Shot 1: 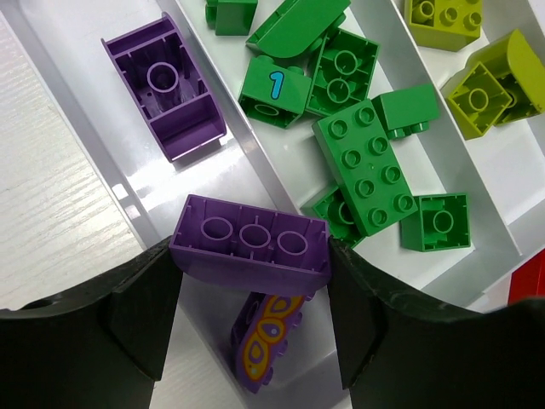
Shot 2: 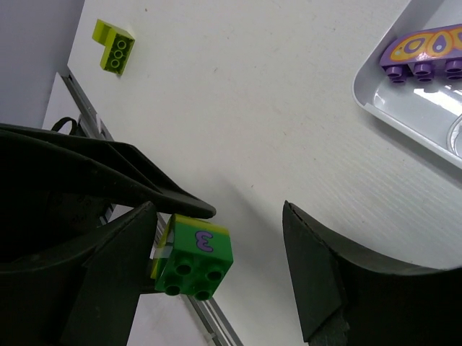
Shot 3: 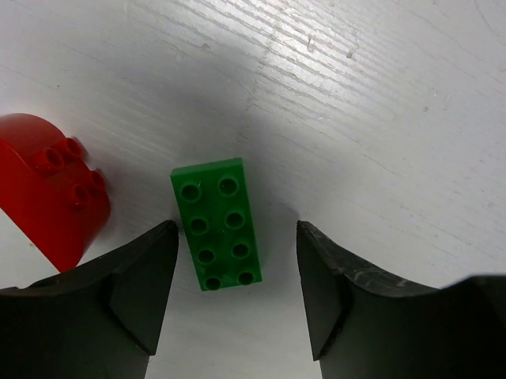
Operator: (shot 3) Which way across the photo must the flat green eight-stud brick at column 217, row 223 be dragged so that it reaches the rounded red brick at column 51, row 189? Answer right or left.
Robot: left
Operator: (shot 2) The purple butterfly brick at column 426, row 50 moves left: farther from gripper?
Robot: no
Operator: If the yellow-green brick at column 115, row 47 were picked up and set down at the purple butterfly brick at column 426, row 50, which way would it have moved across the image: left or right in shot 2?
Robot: right
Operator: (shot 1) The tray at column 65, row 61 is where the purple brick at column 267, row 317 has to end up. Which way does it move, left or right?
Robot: left
